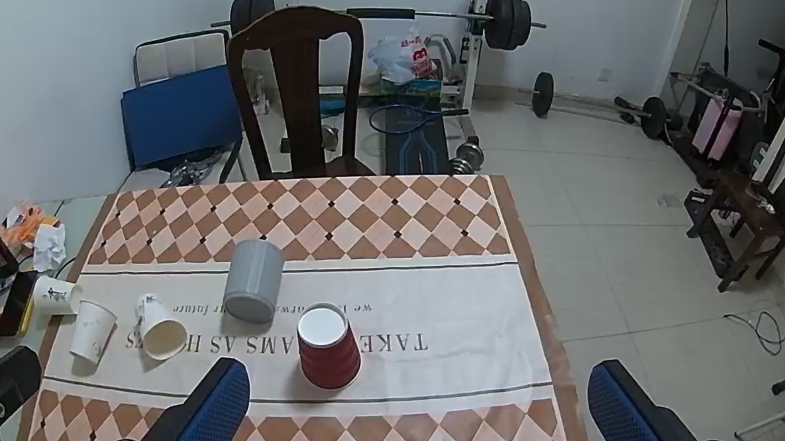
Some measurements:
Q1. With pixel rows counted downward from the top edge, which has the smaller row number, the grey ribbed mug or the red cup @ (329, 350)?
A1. the grey ribbed mug

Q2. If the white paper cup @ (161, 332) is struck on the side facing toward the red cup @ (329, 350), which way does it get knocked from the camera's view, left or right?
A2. left

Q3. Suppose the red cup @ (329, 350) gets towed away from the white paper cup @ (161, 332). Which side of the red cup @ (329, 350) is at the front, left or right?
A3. right

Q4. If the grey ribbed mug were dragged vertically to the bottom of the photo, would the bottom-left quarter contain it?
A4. yes

